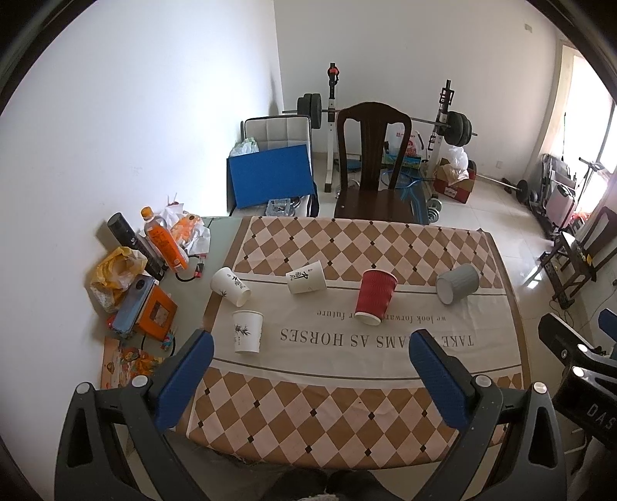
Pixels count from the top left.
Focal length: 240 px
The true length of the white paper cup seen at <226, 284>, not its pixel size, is 10.4 centimetres.
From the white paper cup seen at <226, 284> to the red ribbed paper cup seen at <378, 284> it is 35.5 centimetres.
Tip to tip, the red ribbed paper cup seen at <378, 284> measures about 12.4 centimetres.
